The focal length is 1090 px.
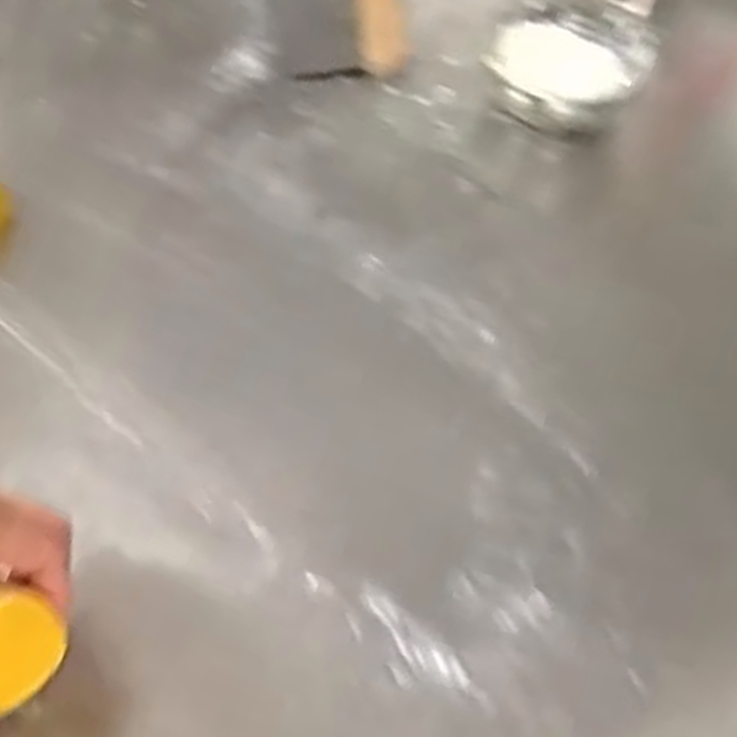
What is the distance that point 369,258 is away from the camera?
696 millimetres

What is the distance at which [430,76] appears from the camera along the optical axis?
2.617 ft

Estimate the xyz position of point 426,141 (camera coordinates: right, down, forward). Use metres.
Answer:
(0.039, -0.158, 0.763)

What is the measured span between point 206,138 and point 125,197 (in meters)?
0.08

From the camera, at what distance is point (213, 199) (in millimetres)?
719

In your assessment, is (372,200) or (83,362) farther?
(372,200)

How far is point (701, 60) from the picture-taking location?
832 millimetres

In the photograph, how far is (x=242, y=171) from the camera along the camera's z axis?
74.7cm

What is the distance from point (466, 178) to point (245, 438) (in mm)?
247

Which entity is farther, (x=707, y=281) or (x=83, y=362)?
(x=707, y=281)

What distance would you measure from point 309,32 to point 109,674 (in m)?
0.50

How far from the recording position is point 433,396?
0.65m

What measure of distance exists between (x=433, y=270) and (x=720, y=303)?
0.579ft

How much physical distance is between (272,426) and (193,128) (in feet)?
0.83

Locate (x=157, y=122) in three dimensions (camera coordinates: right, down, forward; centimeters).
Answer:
(-15.3, -17.7, 77.0)

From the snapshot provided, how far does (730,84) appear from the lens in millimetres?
815

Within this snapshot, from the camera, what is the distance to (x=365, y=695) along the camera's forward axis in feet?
1.77

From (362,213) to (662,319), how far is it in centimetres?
19.8

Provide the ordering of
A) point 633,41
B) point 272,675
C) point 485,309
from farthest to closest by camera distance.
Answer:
point 633,41, point 485,309, point 272,675

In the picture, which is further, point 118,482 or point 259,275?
point 259,275

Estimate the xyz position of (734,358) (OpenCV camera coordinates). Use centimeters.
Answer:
(21.5, -0.6, 67.3)

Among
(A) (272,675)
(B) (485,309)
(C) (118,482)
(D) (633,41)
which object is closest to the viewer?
(A) (272,675)

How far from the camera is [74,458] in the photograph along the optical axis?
61.7 centimetres
